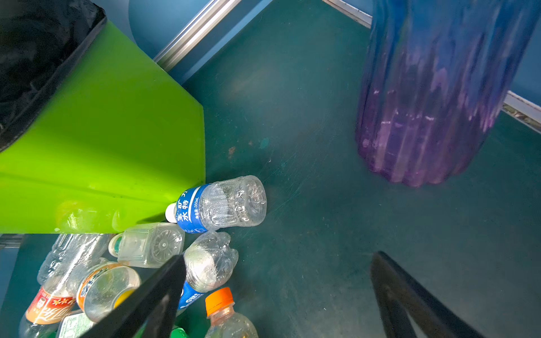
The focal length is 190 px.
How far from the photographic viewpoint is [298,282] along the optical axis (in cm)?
22.4

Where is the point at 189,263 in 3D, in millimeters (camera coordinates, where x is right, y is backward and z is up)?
(-99, -227, -121)

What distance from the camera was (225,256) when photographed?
24.2cm

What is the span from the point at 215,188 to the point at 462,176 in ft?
0.901

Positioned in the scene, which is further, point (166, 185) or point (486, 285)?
point (166, 185)

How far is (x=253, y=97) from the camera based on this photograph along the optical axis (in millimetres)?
374

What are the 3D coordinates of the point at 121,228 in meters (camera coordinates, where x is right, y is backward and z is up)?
(-0.280, -0.351, -0.127)

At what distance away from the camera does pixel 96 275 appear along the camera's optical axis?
0.268m

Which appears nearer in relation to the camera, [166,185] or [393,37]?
[393,37]

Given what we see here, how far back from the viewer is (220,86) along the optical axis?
0.437 m

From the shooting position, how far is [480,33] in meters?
0.078

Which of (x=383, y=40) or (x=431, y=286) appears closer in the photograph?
(x=383, y=40)

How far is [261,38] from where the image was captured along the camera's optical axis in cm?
43.2

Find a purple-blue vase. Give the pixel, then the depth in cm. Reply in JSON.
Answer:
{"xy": [433, 102], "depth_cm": 10.7}

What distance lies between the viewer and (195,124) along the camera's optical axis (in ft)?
1.250

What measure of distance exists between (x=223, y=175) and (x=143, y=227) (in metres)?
0.142

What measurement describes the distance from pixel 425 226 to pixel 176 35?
1.827 ft

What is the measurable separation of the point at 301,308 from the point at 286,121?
0.778 ft
